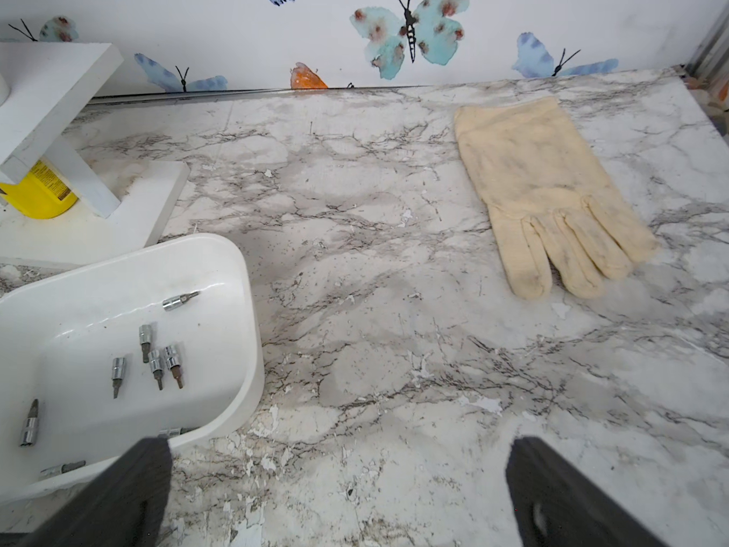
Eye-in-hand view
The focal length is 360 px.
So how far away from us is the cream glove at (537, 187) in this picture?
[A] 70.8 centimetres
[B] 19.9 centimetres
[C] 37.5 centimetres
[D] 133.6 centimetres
C
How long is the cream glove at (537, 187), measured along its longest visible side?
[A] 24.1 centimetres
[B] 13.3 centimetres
A
